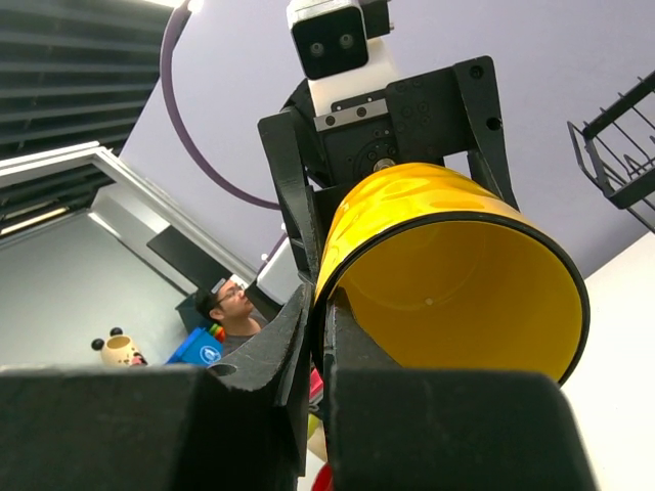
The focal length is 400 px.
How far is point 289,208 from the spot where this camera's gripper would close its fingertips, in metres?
0.078

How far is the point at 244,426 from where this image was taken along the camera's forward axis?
5.0 centimetres

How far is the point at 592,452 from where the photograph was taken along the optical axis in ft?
1.570

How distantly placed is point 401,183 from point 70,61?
2.531 meters

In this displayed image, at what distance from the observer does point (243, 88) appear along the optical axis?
73.5 cm

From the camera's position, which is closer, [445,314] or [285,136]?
[445,314]

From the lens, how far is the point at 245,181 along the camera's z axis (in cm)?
80.4

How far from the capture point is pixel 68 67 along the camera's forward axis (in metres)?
2.061

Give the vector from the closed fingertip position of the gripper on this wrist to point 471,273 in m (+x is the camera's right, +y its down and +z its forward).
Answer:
(0.069, -0.004, 0.040)

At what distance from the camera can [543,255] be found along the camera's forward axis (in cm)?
13.7

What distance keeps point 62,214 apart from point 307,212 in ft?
10.784

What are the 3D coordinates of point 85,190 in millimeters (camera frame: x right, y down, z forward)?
(-1817, -381, 2897)

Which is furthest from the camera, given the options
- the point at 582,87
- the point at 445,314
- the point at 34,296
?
the point at 34,296

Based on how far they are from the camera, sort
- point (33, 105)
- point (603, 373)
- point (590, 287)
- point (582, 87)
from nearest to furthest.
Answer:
point (603, 373) < point (582, 87) < point (590, 287) < point (33, 105)

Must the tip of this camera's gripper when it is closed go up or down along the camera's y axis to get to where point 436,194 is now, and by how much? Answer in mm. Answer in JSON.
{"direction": "up", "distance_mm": 34}

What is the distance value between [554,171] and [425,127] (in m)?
0.565

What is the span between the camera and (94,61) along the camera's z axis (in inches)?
85.15

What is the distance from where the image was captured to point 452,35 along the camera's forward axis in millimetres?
644

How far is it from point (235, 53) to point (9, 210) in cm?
261.5

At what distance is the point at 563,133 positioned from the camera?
2.184 feet

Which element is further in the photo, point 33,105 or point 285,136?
point 33,105

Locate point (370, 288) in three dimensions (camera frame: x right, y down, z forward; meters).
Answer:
(0.017, 0.022, 0.191)

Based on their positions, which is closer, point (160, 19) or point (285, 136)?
point (285, 136)

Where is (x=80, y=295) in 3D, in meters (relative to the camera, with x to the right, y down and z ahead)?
(-1.663, 0.339, 2.597)

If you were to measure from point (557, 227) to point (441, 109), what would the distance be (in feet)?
1.987

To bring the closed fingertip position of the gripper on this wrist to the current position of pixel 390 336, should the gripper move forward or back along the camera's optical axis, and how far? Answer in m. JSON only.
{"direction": "forward", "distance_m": 0.026}

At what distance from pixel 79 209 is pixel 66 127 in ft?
2.623
